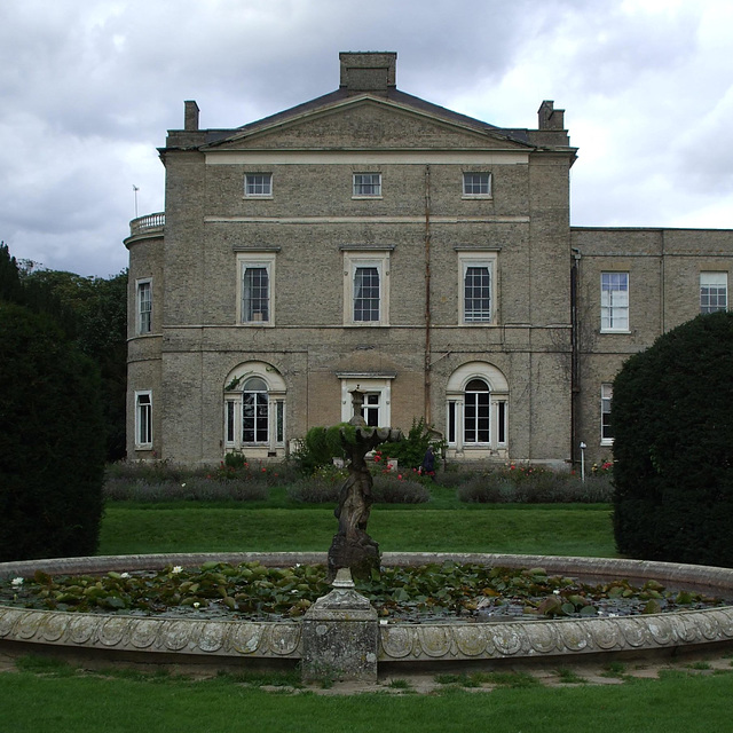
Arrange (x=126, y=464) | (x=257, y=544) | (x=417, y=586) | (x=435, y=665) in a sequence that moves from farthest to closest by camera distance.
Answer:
(x=126, y=464) → (x=257, y=544) → (x=417, y=586) → (x=435, y=665)

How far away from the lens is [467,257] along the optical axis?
1502 inches

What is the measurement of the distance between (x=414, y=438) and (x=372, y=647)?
92.9ft

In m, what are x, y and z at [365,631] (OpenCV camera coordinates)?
(0.00, 1.95, 8.08)

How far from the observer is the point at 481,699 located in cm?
750

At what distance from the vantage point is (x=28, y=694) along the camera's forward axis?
25.1ft

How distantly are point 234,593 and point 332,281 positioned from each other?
27.4 meters

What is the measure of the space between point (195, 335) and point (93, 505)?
21.8 m

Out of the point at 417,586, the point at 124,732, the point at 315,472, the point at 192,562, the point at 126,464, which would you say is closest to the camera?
the point at 124,732

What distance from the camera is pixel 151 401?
131 ft

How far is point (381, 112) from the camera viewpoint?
126ft

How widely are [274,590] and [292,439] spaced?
26.4 m

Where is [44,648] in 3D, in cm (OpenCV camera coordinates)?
(-260, 228, 885)

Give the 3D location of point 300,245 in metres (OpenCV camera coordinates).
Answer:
(-2.30, -4.22, 38.31)

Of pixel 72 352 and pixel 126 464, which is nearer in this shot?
pixel 72 352

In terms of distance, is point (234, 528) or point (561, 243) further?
point (561, 243)

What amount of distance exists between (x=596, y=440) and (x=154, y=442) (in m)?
15.8

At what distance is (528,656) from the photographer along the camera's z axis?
827cm

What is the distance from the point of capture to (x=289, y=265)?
3828 cm

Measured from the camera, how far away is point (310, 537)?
2027 centimetres

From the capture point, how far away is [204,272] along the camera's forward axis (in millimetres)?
38375

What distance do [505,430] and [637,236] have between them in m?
8.47

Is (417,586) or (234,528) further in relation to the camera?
(234,528)
